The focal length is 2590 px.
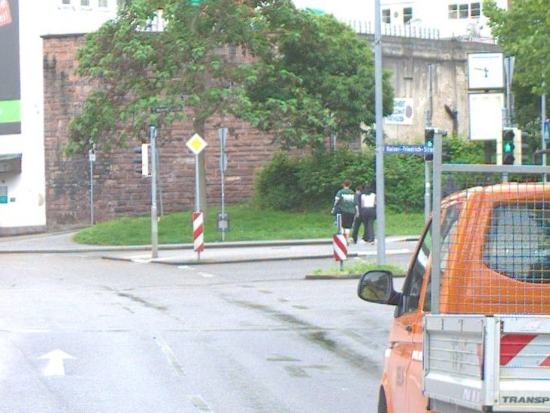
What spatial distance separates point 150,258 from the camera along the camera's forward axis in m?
70.8

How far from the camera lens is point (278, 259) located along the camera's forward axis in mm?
66451

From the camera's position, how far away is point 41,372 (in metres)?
30.4

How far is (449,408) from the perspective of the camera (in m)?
13.5

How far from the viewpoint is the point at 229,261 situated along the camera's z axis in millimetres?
66901

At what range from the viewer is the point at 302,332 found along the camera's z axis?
130 feet

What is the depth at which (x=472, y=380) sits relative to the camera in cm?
1272
